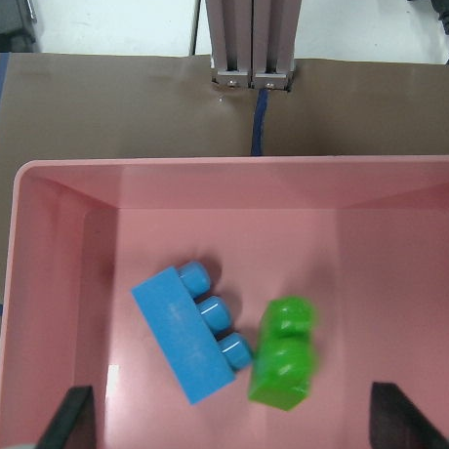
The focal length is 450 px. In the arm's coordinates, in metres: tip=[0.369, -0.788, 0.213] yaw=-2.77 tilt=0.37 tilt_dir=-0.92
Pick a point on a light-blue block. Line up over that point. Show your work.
Light-blue block: at (188, 335)
Spot straight below the gripper: (241, 366)
Offset right in the picture ≈ -0.037 m
Offset up in the picture ≈ 0.023 m
Picture right, in the arm's axes = (cos(yaw), sin(yaw)) = (cos(-2.77), sin(-2.77)) = (-0.932, -0.363)
Picture up, in the arm's axes = (-sin(yaw), cos(yaw)) = (0.363, -0.932)
Move = offset right × picture right + offset up × picture up = -0.037 × (-0.932, -0.363) + 0.023 × (0.363, -0.932) = (0.043, -0.008) m
Goal = tip + move = (0.369, -0.788) + (0.043, -0.008) = (0.412, -0.796) m
Length of the move = √(0.043² + (-0.008)²) = 0.044 m
Lined up to begin with (within 0.02 m)? 0.044 ≥ 0.02, so no
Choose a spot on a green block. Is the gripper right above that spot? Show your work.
Green block: at (281, 353)
Spot straight below the gripper: (241, 366)
Offset right in the picture ≈ 0.027 m
Offset up in the picture ≈ 0.010 m
Picture right, in the arm's axes = (cos(yaw), sin(yaw)) = (cos(-2.77), sin(-2.77)) = (-0.932, -0.363)
Picture up, in the arm's axes = (-sin(yaw), cos(yaw)) = (0.363, -0.932)
Move = offset right × picture right + offset up × picture up = 0.027 × (-0.932, -0.363) + 0.010 × (0.363, -0.932) = (-0.022, -0.019) m
Goal = tip + move = (0.369, -0.788) + (-0.022, -0.019) = (0.347, -0.807) m
Length of the move = √((-0.022)² + (-0.019)²) = 0.029 m
Lined up (within 0.02 m)? 0.029 ≥ 0.02, so no
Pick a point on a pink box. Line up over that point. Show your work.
Pink box: at (47, 310)
Spot straight below the gripper: (241, 366)
Offset right in the picture ≈ -0.139 m
Offset up in the picture ≈ 0.042 m
Picture right, in the arm's axes = (cos(yaw), sin(yaw)) = (cos(-2.77), sin(-2.77)) = (-0.932, -0.363)
Picture up, in the arm's axes = (-sin(yaw), cos(yaw)) = (0.363, -0.932)
Move = offset right × picture right + offset up × picture up = -0.139 × (-0.932, -0.363) + 0.042 × (0.363, -0.932) = (0.145, 0.011) m
Goal = tip + move = (0.369, -0.788) + (0.145, 0.011) = (0.514, -0.777) m
Length of the move = √(0.145² + 0.011²) = 0.145 m
Lined up to begin with (within 0.02 m)? 0.145 ≥ 0.02, so no
